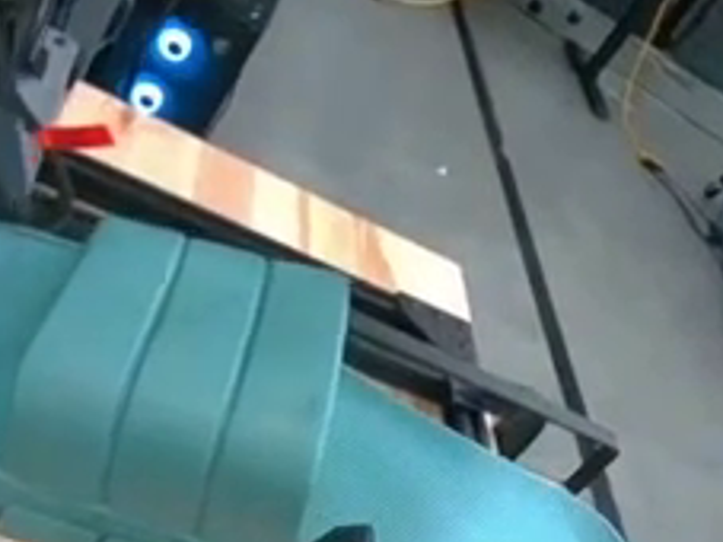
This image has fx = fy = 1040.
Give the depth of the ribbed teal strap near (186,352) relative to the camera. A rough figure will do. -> I'd say 25 centimeters.
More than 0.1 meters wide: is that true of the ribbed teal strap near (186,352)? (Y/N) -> N
